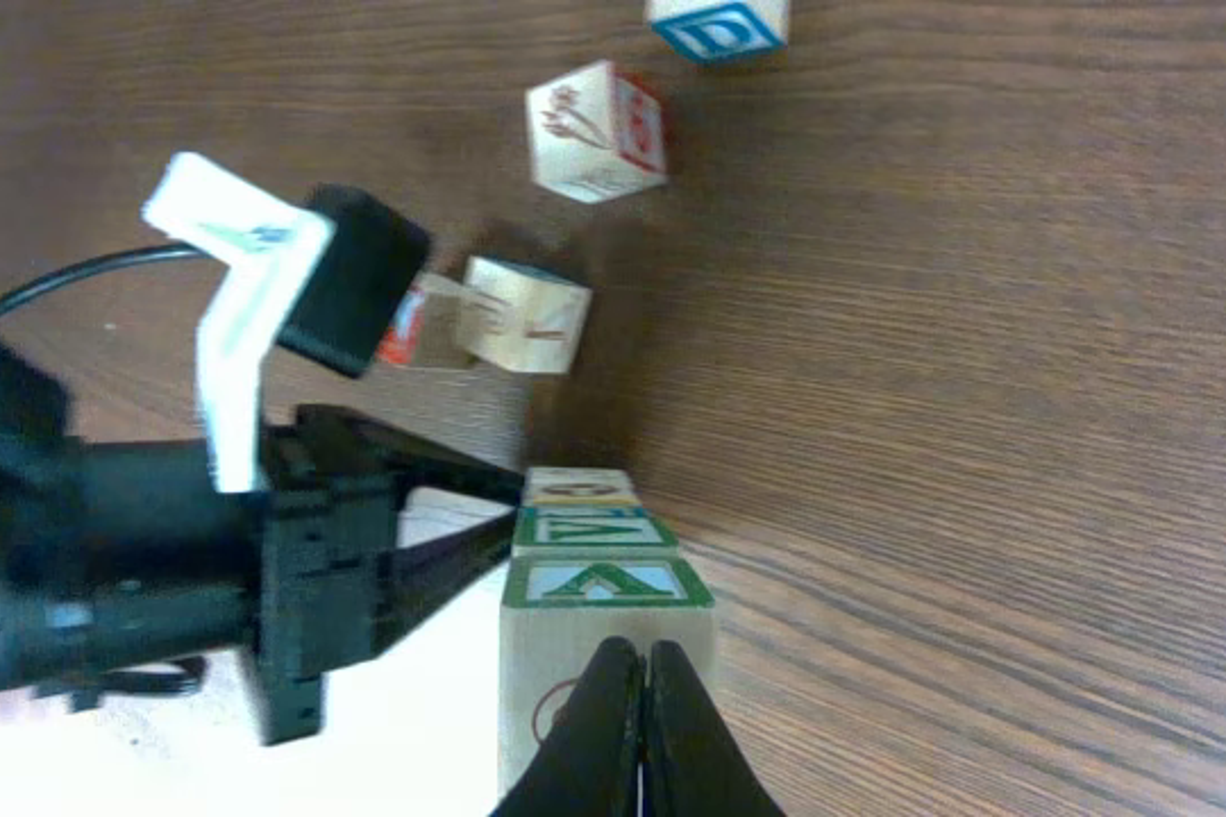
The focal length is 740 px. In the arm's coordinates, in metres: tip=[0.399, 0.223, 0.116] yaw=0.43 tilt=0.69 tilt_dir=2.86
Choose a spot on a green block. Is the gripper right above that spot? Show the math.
Green block: at (600, 588)
Going straight down, the gripper lands at: (882, 534)
Gap right in the image ≈ -0.011 m
Gap up in the image ≈ 0.009 m, ignoring height (the point only appears below the landing spot because of the viewpoint)
Image right, in the arm's axes = (cos(yaw), sin(yaw)) = (cos(0.43), sin(0.43)) = (0.909, 0.417)
Image up, in the arm's axes = (-sin(yaw), cos(yaw)) = (-0.417, 0.909)
Move = gap right × image right + gap up × image up = -0.011 × (0.909, 0.417) + 0.009 × (-0.417, 0.909) = (-0.014, 0.004) m
Goal = tip + move = (0.399, 0.223) + (-0.014, 0.004) = (0.385, 0.227) m
Distance to move = √((-0.014)² + 0.004²) = 0.015 m
Lined up (within 0.02 m)? 0.015 < 0.02, so yes
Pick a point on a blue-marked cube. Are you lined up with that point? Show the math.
Blue-marked cube: at (716, 32)
Going straight down, the gripper lands at: (882, 534)
Gap right in the image ≈ -0.042 m
Gap up in the image ≈ 0.141 m
Image right, in the arm's axes = (cos(yaw), sin(yaw)) = (cos(0.43), sin(0.43)) = (0.909, 0.417)
Image up, in the arm's axes = (-sin(yaw), cos(yaw)) = (-0.417, 0.909)
Move = gap right × image right + gap up × image up = -0.042 × (0.909, 0.417) + 0.141 × (-0.417, 0.909) = (-0.097, 0.111) m
Goal = tip + move = (0.399, 0.223) + (-0.097, 0.111) = (0.302, 0.334) m
Distance to move = √((-0.097)² + 0.111²) = 0.147 m
Lined up (within 0.02 m)? 0.147 ≥ 0.02, so no
